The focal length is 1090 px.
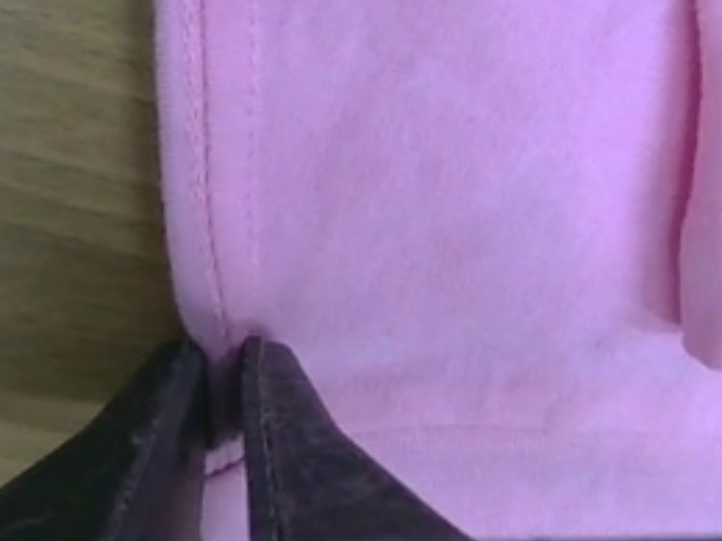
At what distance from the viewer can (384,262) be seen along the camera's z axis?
5.83 inches

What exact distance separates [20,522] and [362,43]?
2.97 inches

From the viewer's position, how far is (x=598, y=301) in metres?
0.158

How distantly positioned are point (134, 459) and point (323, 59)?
5.9cm

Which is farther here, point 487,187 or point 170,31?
point 487,187

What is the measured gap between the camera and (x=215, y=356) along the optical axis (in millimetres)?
148

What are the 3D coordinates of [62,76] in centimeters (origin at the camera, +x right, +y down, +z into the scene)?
(-3.6, -2.4, 12.8)

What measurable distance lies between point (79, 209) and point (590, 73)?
68mm

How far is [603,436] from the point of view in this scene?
0.568 feet

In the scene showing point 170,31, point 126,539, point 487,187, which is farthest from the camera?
point 487,187

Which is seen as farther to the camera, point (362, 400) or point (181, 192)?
point (362, 400)

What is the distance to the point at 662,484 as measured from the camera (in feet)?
0.590

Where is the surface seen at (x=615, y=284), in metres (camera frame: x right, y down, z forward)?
(0.036, 0.002, 0.158)

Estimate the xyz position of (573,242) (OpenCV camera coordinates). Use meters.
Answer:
(0.029, -0.004, 0.153)

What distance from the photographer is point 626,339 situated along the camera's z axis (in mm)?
163

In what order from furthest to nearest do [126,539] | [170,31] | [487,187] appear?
[487,187], [170,31], [126,539]

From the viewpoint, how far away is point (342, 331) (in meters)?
0.152

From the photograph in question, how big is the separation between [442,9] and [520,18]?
0.010 meters

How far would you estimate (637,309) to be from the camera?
16.1 centimetres

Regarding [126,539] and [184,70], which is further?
[184,70]

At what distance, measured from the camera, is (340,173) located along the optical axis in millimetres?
142
